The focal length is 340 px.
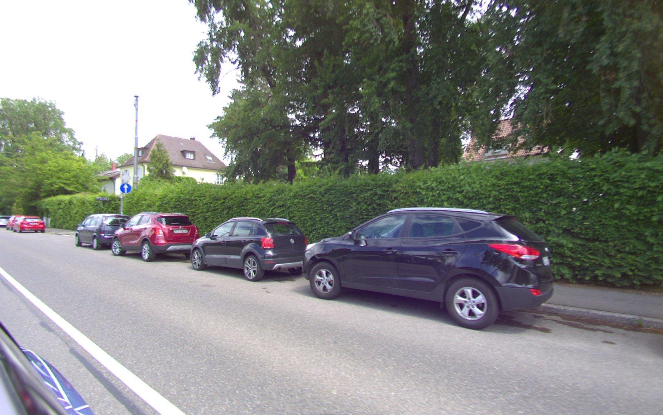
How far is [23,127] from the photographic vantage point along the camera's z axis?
6242 cm

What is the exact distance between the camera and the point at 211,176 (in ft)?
153

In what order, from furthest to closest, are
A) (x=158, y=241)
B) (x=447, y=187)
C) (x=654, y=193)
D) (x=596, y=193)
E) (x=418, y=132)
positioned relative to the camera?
(x=418, y=132), (x=158, y=241), (x=447, y=187), (x=596, y=193), (x=654, y=193)

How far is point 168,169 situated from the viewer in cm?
3344

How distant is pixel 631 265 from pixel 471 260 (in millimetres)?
4150

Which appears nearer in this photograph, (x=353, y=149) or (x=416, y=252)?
(x=416, y=252)

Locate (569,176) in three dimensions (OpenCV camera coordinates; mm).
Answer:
(5119, -598, 7245)

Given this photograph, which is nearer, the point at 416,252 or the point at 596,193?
the point at 416,252

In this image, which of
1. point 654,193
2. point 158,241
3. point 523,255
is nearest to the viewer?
point 523,255

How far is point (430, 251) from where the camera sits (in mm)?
5110

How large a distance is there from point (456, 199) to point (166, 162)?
3096cm

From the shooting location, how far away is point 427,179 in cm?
933

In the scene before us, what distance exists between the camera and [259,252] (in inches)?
314

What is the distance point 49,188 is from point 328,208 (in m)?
45.0

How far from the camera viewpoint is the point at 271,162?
22093 millimetres

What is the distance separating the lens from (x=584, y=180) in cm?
695

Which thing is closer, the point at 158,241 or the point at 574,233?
the point at 574,233

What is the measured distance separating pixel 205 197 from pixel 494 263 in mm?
13968

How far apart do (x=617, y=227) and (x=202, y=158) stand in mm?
47199

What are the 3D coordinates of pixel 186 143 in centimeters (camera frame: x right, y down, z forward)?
(-1941, -850, 4779)

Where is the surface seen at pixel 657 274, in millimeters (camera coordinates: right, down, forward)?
(6054, 1201, 6296)

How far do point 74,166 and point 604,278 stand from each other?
172 ft

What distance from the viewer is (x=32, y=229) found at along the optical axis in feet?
97.5
